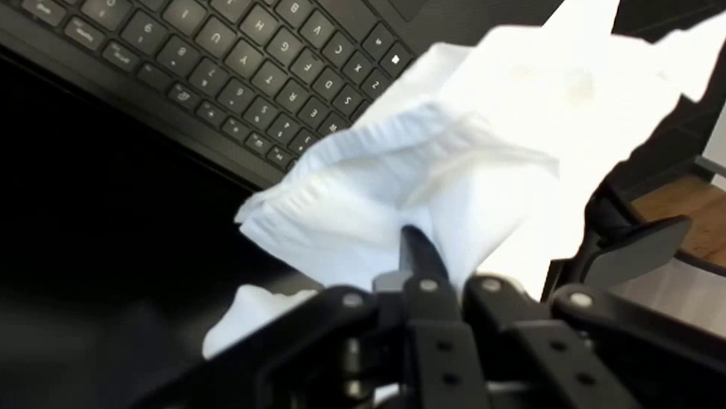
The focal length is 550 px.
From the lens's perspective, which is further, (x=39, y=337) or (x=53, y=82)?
(x=39, y=337)

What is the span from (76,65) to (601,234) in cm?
98.7

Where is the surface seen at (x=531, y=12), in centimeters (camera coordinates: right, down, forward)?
(11.2, -12.9, 37.3)

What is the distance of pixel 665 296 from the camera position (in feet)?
3.90

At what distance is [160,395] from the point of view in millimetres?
90

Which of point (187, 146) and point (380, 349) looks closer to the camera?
point (380, 349)

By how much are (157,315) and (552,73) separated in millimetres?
282

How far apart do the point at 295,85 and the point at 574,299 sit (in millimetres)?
212

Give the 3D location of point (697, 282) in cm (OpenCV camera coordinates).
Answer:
(67.0, 15.6, 114.8)

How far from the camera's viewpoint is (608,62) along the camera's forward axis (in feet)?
0.52

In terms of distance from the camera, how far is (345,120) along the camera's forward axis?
0.33 metres

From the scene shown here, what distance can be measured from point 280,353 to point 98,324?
0.880ft

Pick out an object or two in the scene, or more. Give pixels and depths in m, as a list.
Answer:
- crumpled white paper towel (360, 193): 0.177 m

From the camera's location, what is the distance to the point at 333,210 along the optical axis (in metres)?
0.18

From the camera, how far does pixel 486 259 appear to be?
0.15m

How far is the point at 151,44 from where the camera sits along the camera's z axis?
0.798 ft

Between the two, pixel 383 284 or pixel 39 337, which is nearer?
pixel 383 284

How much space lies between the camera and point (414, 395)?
8.8 centimetres
